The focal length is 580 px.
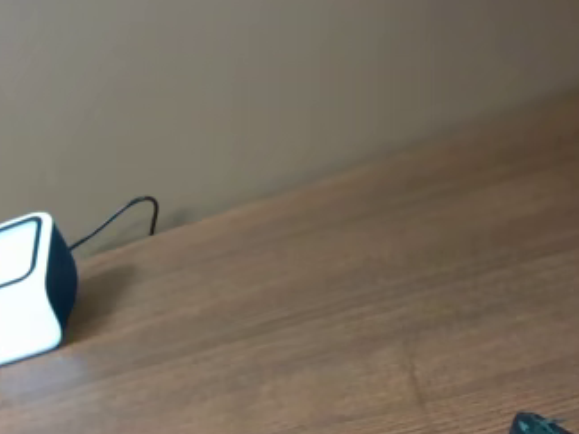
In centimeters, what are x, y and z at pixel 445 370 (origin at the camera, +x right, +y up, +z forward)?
(8.8, -8.8, 34.1)

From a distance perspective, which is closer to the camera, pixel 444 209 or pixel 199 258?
pixel 444 209

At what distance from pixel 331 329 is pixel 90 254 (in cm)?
36.6

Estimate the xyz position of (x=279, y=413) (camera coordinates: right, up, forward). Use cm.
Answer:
(-0.7, -11.8, 34.6)

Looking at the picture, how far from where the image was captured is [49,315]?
0.470 metres

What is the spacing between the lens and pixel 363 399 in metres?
0.338

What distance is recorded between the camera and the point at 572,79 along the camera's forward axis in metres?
0.624

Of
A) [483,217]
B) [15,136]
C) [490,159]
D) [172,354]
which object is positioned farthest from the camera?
[15,136]

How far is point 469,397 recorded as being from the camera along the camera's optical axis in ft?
1.047

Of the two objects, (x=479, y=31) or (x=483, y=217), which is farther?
(x=479, y=31)

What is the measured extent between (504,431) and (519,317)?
3.42 inches

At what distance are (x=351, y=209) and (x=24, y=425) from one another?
1.075 feet

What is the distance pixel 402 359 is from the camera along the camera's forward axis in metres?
0.357

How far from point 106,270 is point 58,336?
0.120 meters

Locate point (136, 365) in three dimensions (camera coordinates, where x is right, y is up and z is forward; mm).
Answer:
(-117, -113, 431)

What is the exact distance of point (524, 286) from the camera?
383 mm

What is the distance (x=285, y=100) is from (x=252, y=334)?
277mm

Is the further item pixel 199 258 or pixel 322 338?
pixel 199 258

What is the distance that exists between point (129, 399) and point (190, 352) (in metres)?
0.055

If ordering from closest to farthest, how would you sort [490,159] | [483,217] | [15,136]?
1. [483,217]
2. [490,159]
3. [15,136]

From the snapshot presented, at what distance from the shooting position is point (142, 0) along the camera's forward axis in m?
0.547

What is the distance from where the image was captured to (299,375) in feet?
1.213

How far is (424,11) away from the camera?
58.0 centimetres
